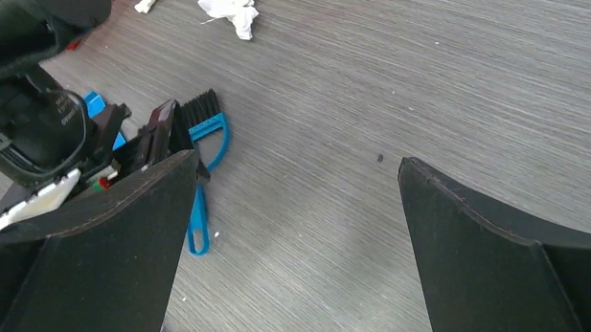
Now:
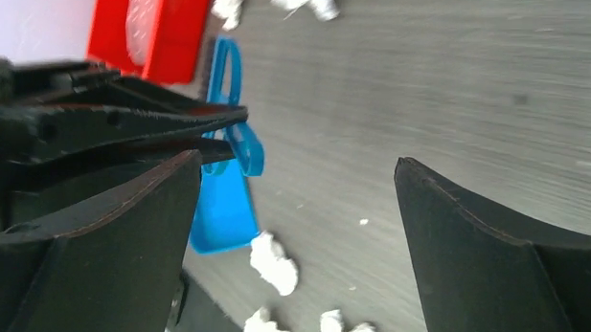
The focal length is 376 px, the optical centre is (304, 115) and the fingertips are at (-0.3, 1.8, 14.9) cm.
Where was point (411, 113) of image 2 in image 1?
[290, 144]
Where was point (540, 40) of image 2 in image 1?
[404, 115]
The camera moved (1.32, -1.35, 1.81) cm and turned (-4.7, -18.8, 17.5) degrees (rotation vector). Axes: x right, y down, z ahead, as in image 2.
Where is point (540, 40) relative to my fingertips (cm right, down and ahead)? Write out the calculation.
Match in image 1: (404, 115)
Lens distortion: small
Corrected for the turn = (404, 115) rotated by (4.7, 18.8, -17.5) degrees = (543, 26)
Disparity in y = 26 − 40 = -14 px
Pixels from centre = 26 − 115 = -89 px
Depth = (focal length × move down − pixels from centre × move ahead) ÷ disparity = (376 × (-1.35) − (-89) × 1.81) ÷ (-14) = (-507.6 − (-161.09)) ÷ (-14) = -346.51 ÷ (-14) = 24.8 cm
Right of the camera ≈ 15.8 cm
Down from the camera ≈ -5.0 cm
From the fingertips = (right, down, depth) − fingertips = (15.8, -5.0, 24.8) − (-0.3, 1.8, 14.9) = (16.1, -6.8, 9.9) cm
Would the fingertips close on that exact spot? no
